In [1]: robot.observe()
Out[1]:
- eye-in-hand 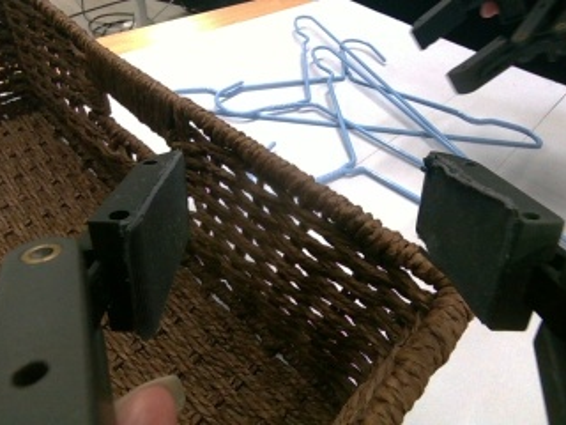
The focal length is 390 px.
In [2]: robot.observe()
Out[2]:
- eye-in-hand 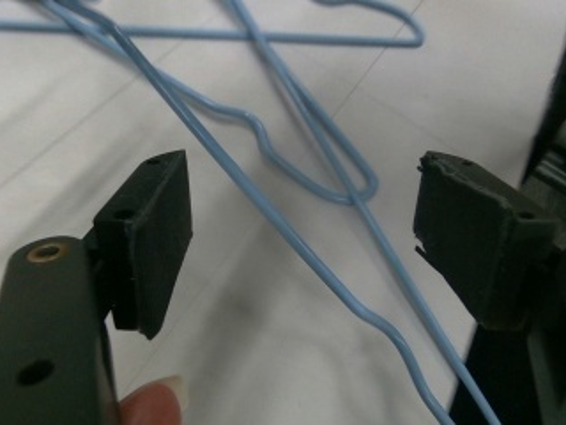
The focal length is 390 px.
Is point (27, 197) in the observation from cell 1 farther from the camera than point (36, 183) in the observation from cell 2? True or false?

True.

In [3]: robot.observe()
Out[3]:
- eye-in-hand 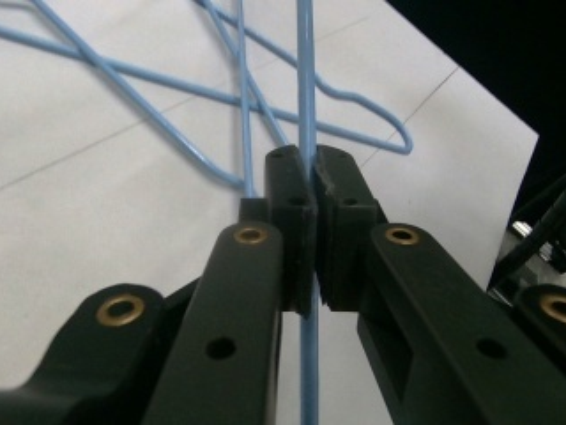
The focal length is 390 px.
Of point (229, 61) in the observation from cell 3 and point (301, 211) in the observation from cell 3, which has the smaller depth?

point (301, 211) in the observation from cell 3

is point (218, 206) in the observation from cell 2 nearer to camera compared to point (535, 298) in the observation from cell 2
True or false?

False.

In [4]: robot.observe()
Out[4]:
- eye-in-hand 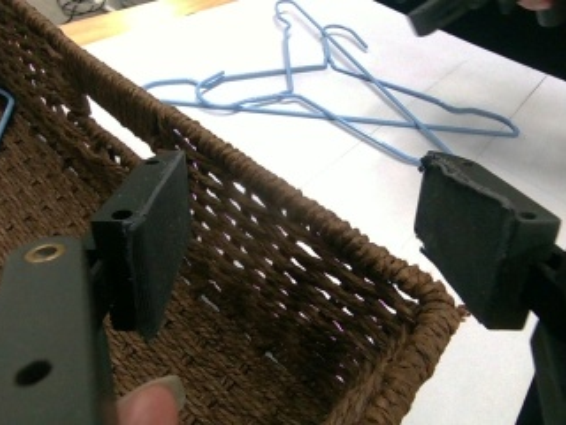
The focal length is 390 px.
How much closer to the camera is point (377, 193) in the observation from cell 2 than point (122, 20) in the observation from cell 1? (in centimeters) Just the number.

172.8

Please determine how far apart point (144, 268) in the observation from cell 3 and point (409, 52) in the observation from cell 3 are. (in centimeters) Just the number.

31.6

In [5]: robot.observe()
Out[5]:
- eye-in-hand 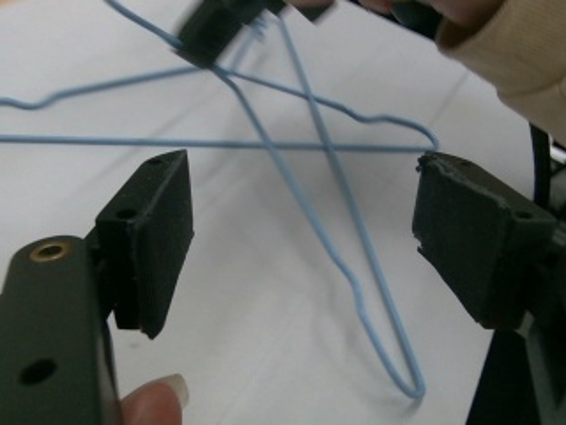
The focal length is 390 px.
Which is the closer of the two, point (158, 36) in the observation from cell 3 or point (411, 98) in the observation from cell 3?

point (158, 36) in the observation from cell 3

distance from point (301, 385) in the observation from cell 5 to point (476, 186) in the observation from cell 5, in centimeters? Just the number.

15.9

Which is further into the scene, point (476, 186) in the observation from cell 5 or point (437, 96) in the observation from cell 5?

point (437, 96) in the observation from cell 5

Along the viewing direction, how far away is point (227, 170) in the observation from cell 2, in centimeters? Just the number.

18.1

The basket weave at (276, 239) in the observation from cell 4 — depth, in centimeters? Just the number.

16.4

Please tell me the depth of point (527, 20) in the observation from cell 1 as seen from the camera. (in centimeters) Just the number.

25.0

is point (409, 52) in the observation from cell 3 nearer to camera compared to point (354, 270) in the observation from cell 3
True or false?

False.

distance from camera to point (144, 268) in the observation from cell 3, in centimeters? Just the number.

15.2

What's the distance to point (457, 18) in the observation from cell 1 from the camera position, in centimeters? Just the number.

31.3

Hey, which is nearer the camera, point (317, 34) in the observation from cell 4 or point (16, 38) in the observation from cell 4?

point (16, 38) in the observation from cell 4

